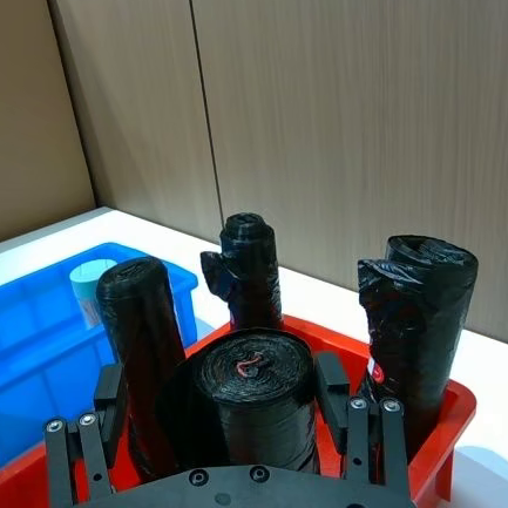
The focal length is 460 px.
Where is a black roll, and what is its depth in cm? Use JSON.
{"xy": [241, 273], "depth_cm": 31.6}
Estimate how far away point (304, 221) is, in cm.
55.7
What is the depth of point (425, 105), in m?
0.399
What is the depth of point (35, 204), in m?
0.915
